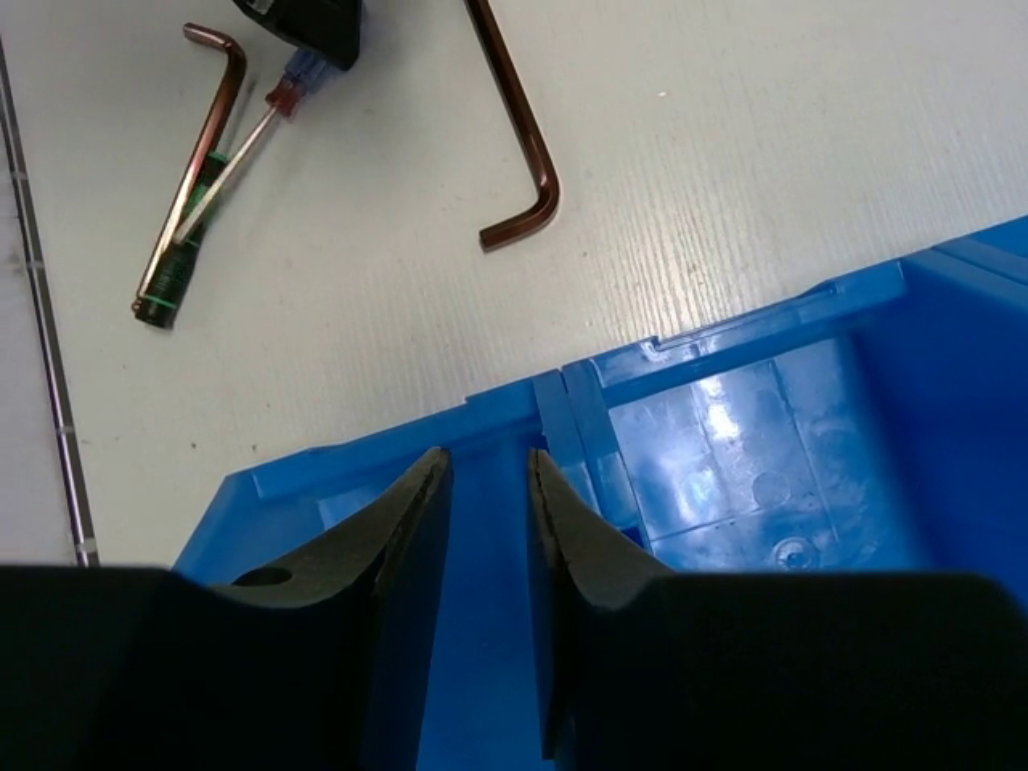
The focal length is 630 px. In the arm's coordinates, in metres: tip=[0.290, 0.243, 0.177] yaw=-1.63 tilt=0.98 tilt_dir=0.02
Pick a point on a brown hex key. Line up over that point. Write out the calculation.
Brown hex key: at (526, 224)
Where the gripper would land: (537, 458)
Gap right in the image ≈ -0.005 m
Gap up in the image ≈ 0.114 m
Image right, in the arm's axes = (cos(yaw), sin(yaw)) = (cos(-1.63), sin(-1.63)) = (-0.059, -0.998)
Image up, in the arm's axes = (-sin(yaw), cos(yaw)) = (0.998, -0.059)
Move = gap right · image right + gap up · image up = -0.005 · (-0.059, -0.998) + 0.114 · (0.998, -0.059) = (0.114, -0.002) m
Target = tip + move = (0.290, 0.243) + (0.114, -0.002) = (0.404, 0.241) m
Distance to move = √(0.114² + (-0.002)²) = 0.114 m
Lined up before moving (within 0.02 m)? 0.114 ≥ 0.02, so no
